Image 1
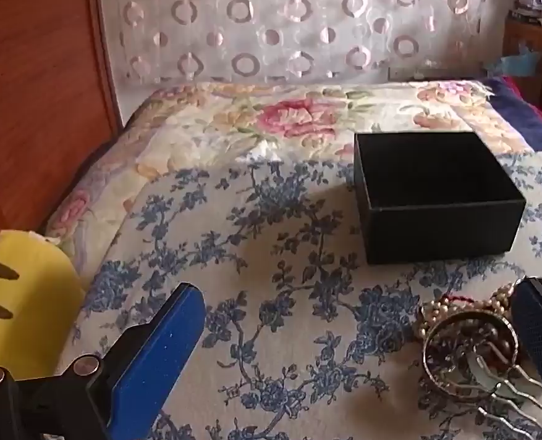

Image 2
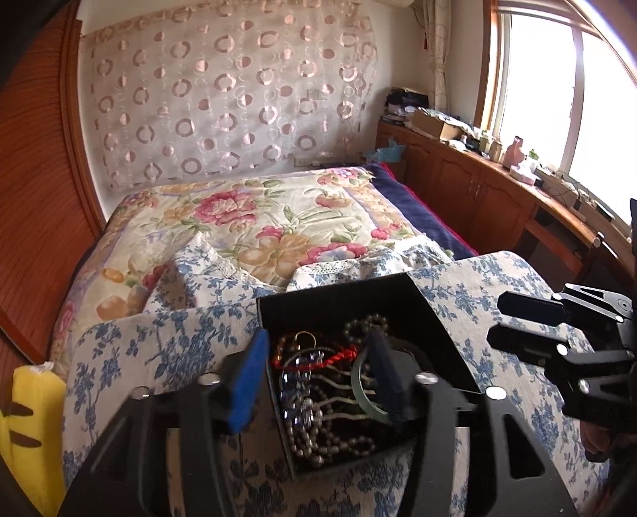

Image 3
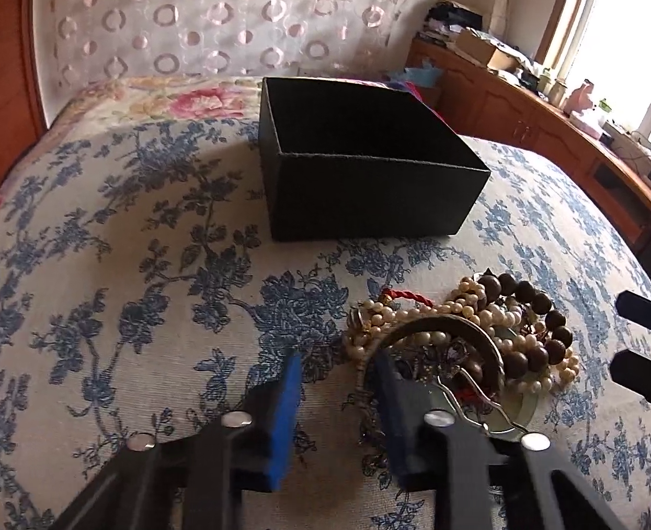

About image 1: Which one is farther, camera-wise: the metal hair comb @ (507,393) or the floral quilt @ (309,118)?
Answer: The floral quilt.
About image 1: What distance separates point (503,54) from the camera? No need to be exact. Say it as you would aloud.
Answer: One hundred eighty-nine centimetres.
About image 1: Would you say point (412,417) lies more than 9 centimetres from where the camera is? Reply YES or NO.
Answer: YES.
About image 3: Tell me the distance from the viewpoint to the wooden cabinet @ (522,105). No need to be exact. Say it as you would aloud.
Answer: One hundred nineteen centimetres.
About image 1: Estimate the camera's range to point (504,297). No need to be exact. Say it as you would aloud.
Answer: Twenty-two centimetres.
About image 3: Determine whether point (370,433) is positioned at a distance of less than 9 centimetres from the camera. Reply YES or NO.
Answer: NO.
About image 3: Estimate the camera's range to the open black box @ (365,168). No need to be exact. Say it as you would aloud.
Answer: Fifteen centimetres.
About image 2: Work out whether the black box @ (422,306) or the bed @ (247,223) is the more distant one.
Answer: The bed.
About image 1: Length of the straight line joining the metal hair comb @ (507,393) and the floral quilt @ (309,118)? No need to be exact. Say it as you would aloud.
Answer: One hundred thirteen centimetres.
